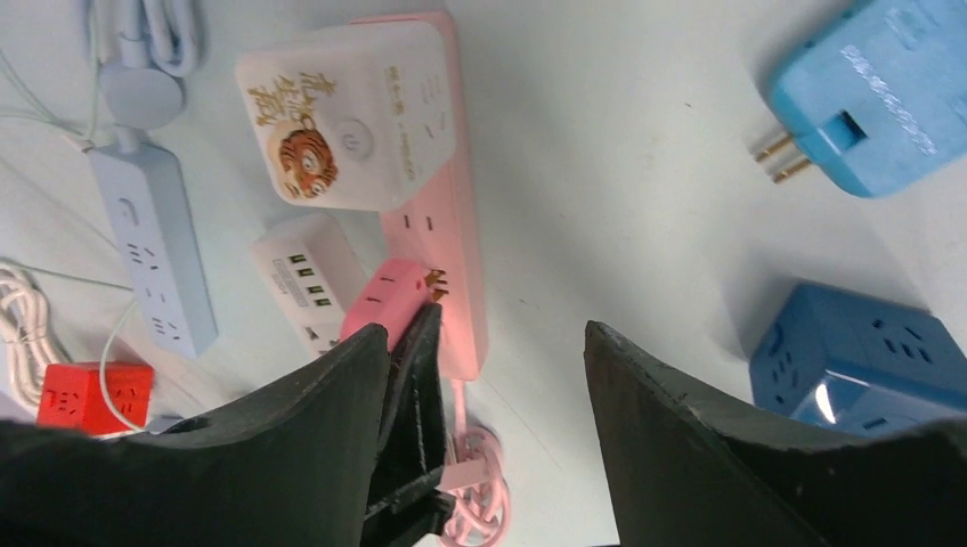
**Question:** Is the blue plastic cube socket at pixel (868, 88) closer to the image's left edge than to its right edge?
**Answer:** no

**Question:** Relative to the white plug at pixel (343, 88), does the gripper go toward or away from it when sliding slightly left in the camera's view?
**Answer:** toward

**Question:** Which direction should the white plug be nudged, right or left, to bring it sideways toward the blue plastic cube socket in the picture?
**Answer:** right

